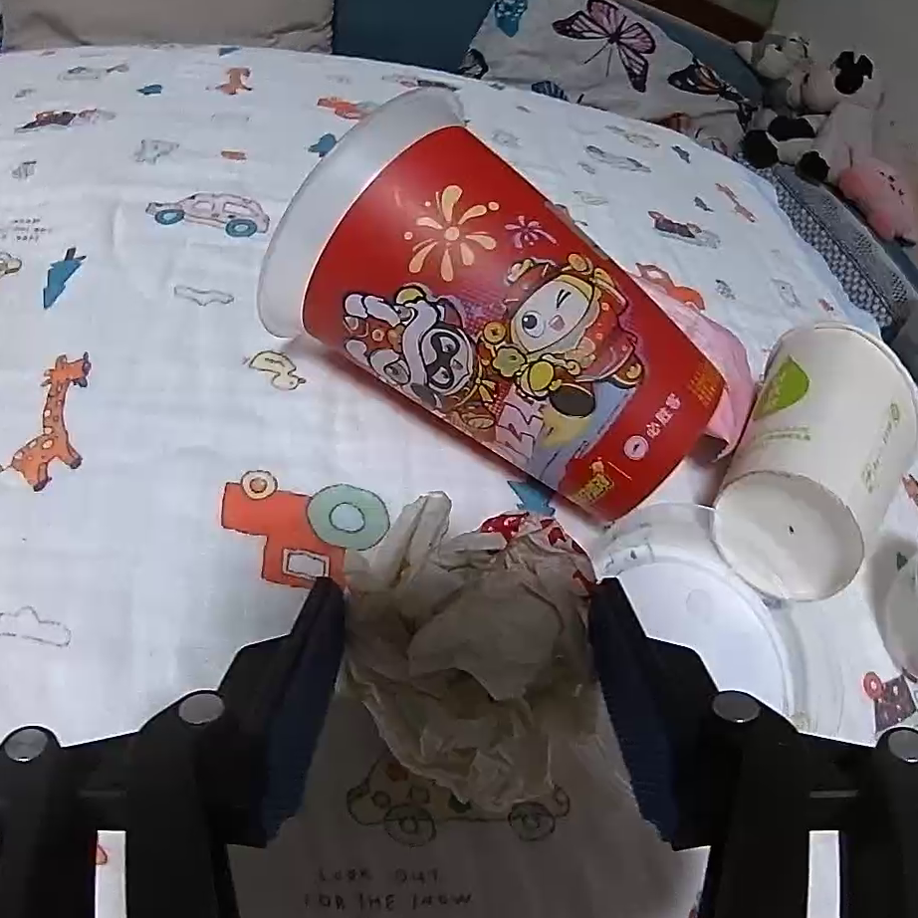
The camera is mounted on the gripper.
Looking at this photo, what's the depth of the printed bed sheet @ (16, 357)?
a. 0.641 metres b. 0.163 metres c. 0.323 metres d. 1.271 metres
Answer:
b.
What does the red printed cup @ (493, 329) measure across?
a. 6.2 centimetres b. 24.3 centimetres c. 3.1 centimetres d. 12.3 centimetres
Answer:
a.
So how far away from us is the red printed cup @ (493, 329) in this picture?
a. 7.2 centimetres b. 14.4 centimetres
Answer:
b.
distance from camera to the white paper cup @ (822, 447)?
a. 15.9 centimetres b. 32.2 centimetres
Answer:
a.
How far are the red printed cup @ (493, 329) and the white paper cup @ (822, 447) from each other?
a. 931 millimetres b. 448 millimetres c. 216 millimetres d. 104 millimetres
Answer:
d.
